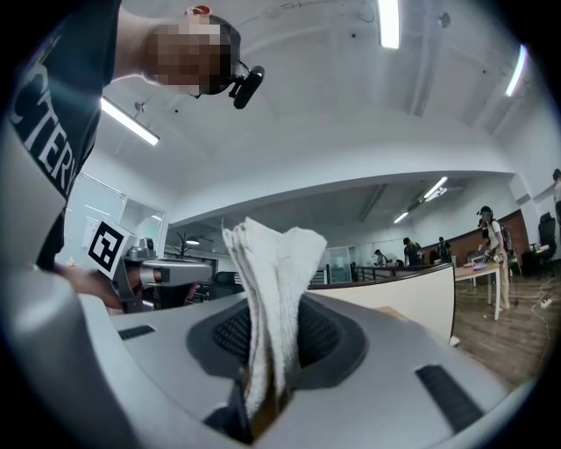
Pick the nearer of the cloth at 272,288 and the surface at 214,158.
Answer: the cloth at 272,288
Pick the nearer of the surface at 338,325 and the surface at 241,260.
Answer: the surface at 338,325
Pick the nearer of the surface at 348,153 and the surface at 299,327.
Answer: the surface at 299,327
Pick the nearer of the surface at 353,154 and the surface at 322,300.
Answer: the surface at 322,300
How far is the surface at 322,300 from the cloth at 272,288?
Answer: 1.4 inches
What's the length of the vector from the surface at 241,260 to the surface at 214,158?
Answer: 117.3 inches
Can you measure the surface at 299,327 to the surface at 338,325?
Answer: 1.7 inches
